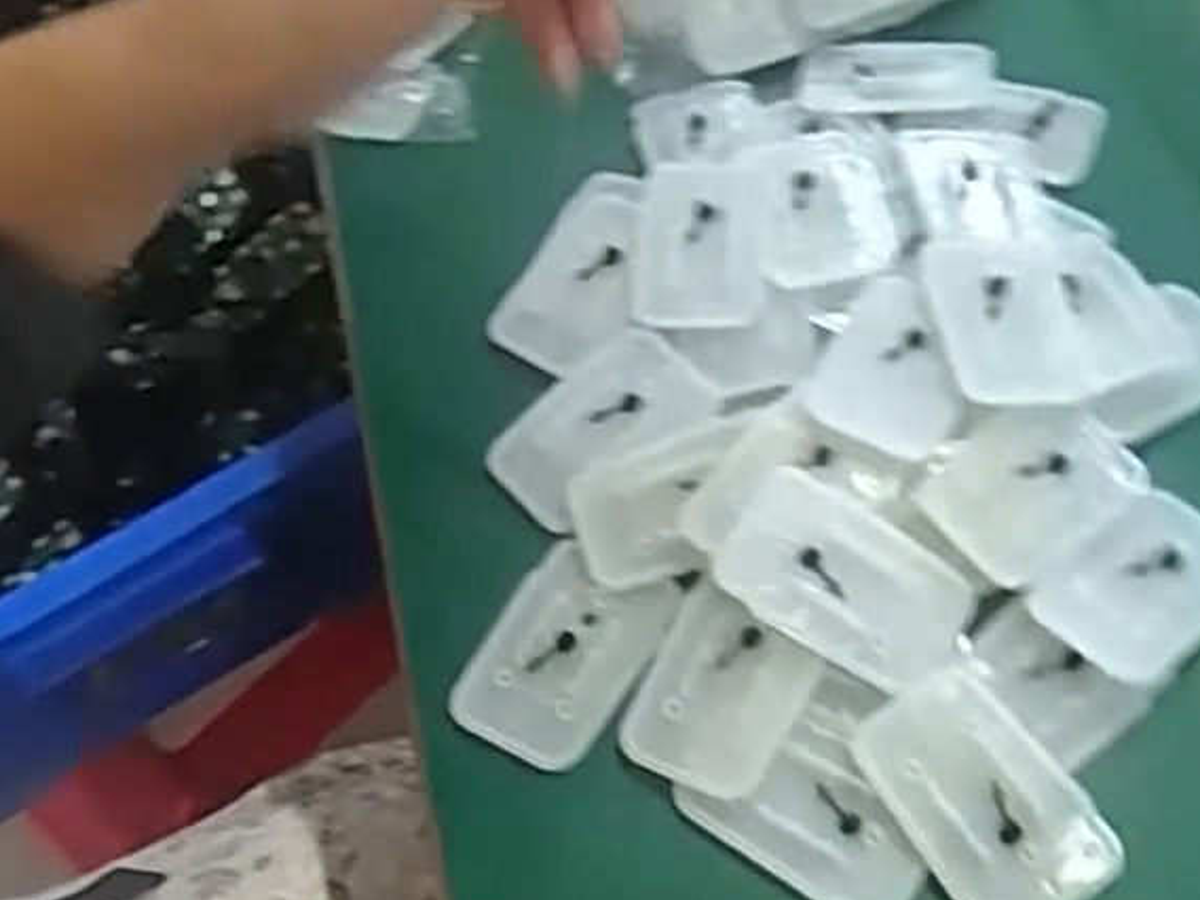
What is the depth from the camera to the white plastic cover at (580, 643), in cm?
40.6
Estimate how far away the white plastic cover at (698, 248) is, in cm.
46.5
